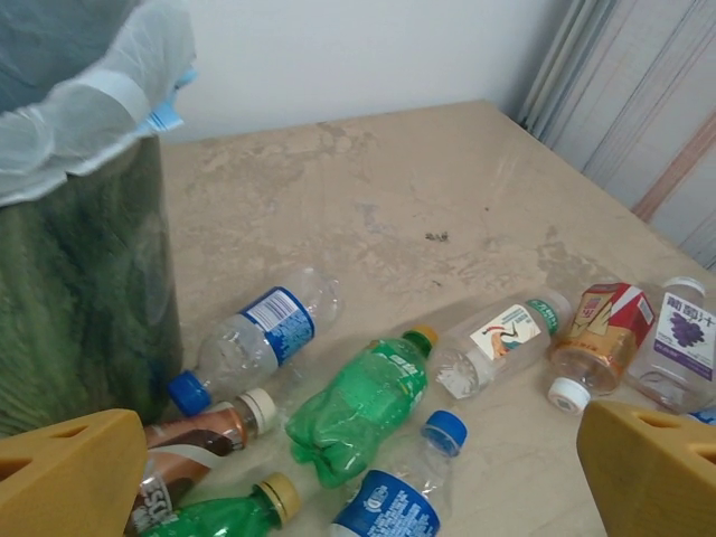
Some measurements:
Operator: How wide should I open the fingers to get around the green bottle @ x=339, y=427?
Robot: 5.7 centimeters
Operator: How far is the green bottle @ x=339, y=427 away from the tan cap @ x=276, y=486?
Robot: 5.5 centimeters
